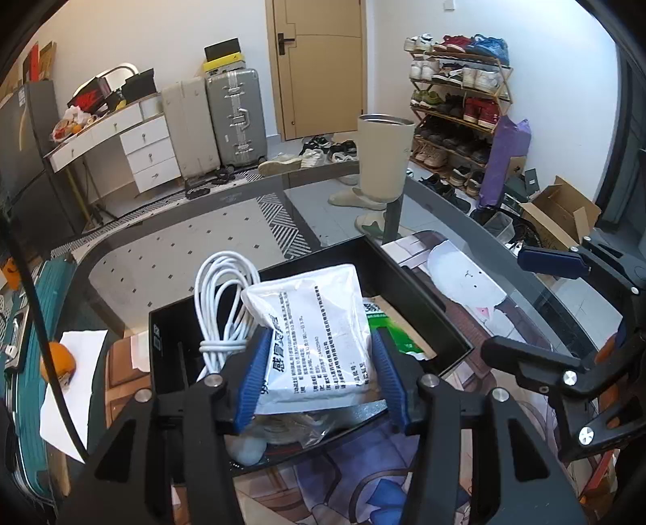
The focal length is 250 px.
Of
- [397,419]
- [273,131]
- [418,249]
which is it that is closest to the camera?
[397,419]

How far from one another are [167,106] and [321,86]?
54.51 inches

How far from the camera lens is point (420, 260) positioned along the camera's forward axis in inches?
10.86

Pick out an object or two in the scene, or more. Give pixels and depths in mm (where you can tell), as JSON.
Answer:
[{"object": "black box", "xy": [420, 295], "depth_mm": 150}, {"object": "coiled white cable", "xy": [222, 299]}, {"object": "clear plastic bag", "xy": [299, 428]}, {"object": "orange", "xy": [57, 364]}, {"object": "white medicine packet", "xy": [315, 331], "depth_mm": 125}, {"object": "beige cup", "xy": [386, 158], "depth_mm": 318}]

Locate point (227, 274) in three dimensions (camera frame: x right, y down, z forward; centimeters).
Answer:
(-5.9, 0.4, 15.0)

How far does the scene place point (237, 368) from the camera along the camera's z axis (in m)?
0.085

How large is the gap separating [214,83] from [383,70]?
1552mm

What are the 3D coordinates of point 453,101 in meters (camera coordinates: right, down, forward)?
(0.821, -1.036, 1.118)

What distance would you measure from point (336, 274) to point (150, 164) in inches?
70.57

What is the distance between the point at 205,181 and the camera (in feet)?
4.960

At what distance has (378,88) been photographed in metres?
1.898

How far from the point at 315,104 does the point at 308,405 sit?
242.6cm

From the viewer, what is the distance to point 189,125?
1.255 m

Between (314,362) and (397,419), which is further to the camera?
(314,362)

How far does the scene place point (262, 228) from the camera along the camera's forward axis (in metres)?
0.342

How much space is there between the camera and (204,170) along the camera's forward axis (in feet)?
4.973

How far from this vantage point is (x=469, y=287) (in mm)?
243
